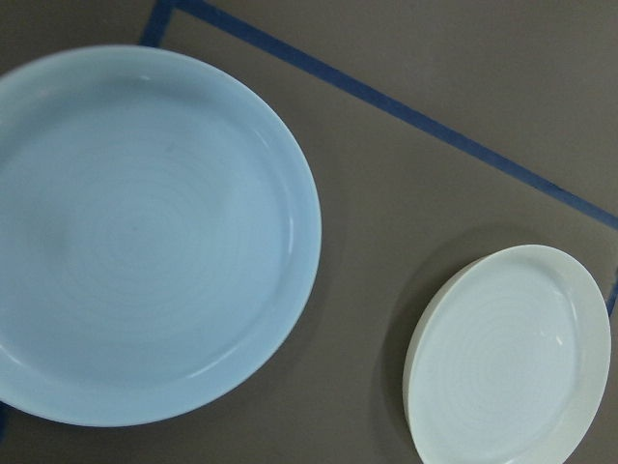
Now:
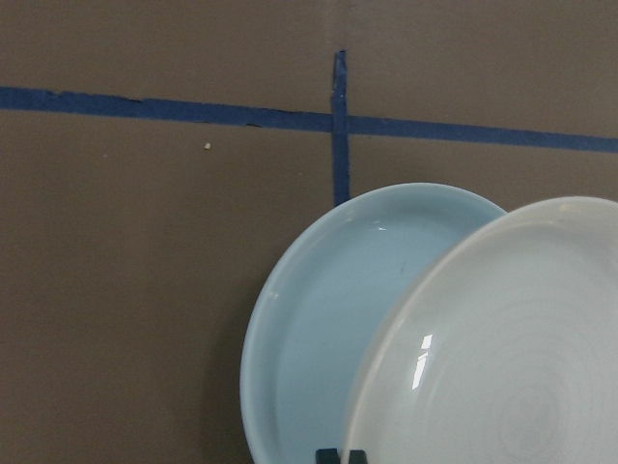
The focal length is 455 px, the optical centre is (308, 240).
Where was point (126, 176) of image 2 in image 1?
out of view
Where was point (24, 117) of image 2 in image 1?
out of view
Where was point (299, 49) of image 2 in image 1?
out of view
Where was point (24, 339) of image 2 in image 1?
out of view
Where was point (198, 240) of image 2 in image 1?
out of view
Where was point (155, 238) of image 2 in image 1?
out of view
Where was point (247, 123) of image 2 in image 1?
out of view
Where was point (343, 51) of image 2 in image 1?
out of view
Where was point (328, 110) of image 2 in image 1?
out of view
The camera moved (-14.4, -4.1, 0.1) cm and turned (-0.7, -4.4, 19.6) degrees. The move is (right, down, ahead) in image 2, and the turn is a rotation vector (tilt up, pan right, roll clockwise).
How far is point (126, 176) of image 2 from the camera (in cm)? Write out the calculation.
Same point in image 1: out of view, so can't triangulate
Depth ~ 20.1 cm
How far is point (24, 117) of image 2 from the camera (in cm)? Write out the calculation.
Same point in image 1: out of view, so can't triangulate
Depth ~ 18.8 cm
